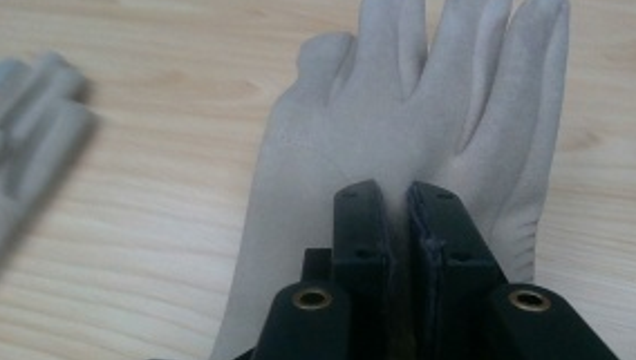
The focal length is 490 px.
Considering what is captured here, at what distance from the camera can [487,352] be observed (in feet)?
0.231

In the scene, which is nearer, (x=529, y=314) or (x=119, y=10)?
(x=529, y=314)

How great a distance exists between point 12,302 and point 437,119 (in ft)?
0.571

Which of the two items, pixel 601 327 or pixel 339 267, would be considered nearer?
pixel 339 267

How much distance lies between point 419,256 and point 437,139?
57 millimetres

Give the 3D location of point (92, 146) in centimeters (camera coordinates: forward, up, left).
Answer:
(24.1, 1.6, 10.8)

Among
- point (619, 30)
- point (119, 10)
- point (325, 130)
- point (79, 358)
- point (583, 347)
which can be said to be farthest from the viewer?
point (119, 10)

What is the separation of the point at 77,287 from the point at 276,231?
9.4 cm

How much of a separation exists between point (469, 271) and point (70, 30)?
0.303m

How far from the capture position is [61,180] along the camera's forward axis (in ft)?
0.751

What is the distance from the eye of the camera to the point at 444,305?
76 millimetres

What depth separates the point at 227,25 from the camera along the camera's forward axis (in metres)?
0.293

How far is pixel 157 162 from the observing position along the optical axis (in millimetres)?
231

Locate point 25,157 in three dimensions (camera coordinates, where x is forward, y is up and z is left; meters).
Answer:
(0.235, 0.010, 0.136)

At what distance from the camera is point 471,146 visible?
14.4 cm

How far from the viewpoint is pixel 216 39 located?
11.24 inches

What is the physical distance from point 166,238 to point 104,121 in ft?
0.272

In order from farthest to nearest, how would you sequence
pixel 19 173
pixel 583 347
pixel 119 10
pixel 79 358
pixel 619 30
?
pixel 119 10
pixel 619 30
pixel 19 173
pixel 79 358
pixel 583 347

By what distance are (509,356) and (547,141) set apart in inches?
4.46

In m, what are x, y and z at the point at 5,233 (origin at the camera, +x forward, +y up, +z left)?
(0.212, -0.023, 0.132)

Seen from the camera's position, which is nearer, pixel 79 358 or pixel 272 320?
pixel 272 320

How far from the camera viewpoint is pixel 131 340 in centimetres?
17.8

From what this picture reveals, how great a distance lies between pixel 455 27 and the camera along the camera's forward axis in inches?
6.38
